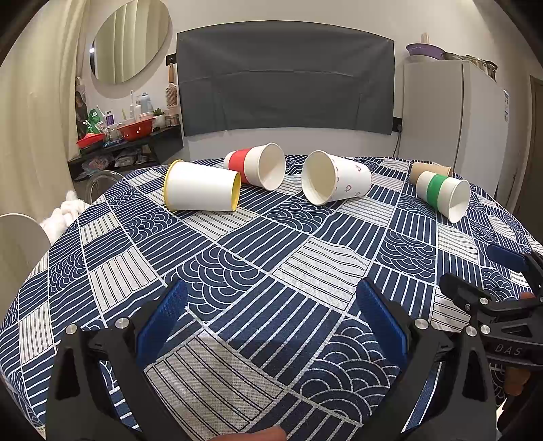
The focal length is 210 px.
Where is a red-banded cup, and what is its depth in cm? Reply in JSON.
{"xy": [257, 165], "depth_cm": 29.8}
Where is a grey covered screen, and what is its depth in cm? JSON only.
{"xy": [285, 78], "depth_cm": 85.8}
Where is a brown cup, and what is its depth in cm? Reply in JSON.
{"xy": [431, 168], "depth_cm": 31.5}
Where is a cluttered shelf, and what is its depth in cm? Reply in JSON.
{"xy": [125, 135], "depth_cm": 67.2}
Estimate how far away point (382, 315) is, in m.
0.077
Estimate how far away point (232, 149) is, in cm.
105.0
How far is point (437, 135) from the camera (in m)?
0.701
